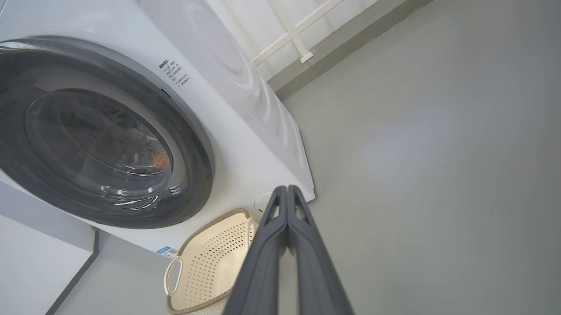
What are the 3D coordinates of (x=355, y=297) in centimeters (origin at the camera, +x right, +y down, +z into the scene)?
(12.9, 24.8, 37.0)

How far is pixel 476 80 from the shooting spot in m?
0.49

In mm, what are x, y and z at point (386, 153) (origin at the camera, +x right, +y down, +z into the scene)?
(258, -8, 525)

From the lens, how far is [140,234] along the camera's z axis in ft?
2.01

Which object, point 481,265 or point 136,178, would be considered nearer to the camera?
point 481,265

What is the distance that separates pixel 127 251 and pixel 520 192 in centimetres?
151.2

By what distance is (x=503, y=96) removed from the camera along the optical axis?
16.78 inches

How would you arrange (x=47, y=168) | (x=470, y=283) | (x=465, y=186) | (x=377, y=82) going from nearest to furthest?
1. (x=470, y=283)
2. (x=465, y=186)
3. (x=47, y=168)
4. (x=377, y=82)

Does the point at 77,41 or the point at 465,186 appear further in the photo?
the point at 465,186

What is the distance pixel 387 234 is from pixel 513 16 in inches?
27.23

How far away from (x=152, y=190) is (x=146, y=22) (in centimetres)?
37.3

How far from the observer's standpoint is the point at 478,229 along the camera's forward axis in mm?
322

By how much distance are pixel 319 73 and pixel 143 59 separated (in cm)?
81.7

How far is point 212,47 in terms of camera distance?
1.451ft

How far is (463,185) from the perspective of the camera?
1.232ft

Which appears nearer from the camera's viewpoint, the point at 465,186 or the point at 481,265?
the point at 481,265

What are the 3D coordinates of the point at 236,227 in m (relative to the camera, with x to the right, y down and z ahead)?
(-0.122, 0.194, 0.580)

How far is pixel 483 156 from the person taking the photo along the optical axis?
1.259 feet

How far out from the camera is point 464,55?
1.849 feet

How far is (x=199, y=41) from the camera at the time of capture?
40.6 cm

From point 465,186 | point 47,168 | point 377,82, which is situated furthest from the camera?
point 377,82

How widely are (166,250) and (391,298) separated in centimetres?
64.5

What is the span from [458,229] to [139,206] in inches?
25.91
